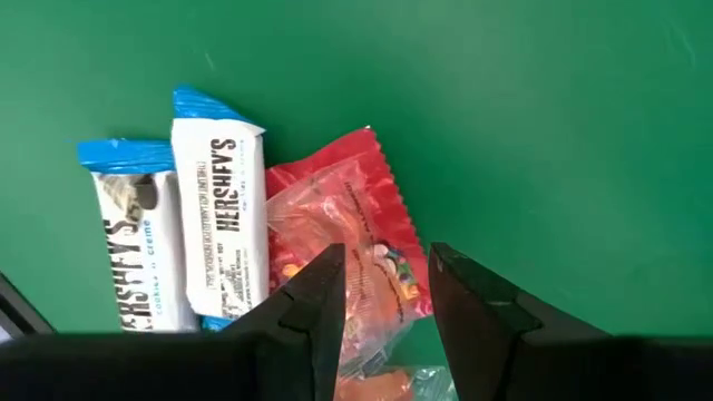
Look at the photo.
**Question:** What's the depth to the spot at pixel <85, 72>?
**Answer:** 12.9 cm.

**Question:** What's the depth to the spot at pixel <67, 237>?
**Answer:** 14.8 cm.

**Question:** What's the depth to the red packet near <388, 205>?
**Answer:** 12.2 cm.

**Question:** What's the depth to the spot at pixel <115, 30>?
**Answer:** 12.4 cm.

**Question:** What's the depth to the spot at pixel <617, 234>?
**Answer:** 12.5 cm.

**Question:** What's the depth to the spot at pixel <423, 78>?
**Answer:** 11.8 cm.

